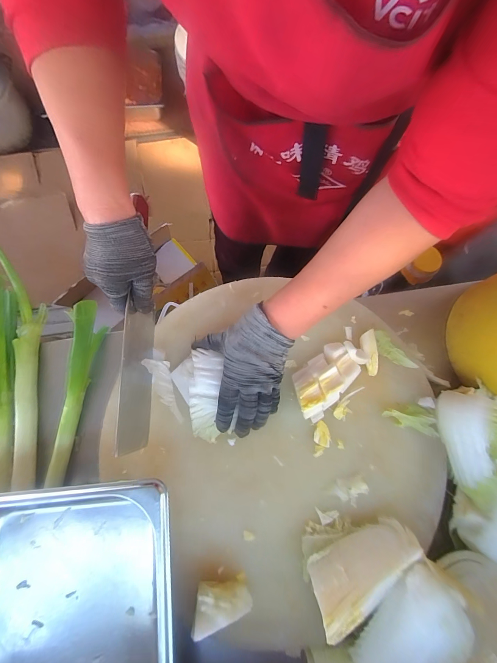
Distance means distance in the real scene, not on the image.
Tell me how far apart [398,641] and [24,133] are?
6.180 feet

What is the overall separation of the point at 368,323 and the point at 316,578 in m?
0.32

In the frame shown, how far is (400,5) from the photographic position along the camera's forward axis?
14.8cm

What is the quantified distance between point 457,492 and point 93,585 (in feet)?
1.58

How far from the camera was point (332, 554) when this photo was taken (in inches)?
13.52

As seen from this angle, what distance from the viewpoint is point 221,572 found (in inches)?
14.13

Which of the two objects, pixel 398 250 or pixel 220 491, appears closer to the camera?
pixel 398 250

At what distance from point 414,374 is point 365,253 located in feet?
0.76

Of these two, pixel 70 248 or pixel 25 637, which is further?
pixel 70 248

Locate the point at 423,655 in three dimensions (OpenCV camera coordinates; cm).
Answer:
(16.5, 30.5, 27.4)

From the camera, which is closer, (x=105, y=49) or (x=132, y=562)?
(x=105, y=49)

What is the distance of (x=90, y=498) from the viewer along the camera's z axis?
32.3cm

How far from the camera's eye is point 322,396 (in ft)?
1.25

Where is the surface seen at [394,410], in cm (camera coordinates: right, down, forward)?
(19.8, 10.7, 39.4)

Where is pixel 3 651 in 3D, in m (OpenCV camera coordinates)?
(-0.284, 0.371, 0.337)

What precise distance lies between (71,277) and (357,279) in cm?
127.6

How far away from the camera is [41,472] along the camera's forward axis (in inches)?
15.67

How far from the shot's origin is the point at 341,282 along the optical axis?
30.7cm

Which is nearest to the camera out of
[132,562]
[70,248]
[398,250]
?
[398,250]

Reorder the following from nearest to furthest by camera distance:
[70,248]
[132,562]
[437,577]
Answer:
[437,577]
[132,562]
[70,248]

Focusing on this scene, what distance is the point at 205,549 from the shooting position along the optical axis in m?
0.36

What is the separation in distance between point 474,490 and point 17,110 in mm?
1867

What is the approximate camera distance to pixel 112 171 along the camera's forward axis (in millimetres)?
302
